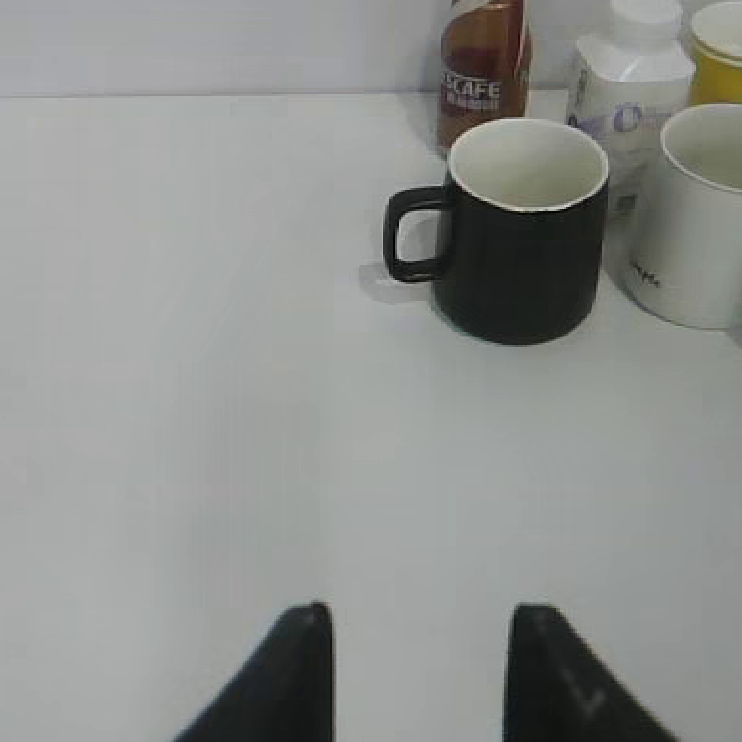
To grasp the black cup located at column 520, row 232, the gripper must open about eleven centimetres.
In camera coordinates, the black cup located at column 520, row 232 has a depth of forty-four centimetres.
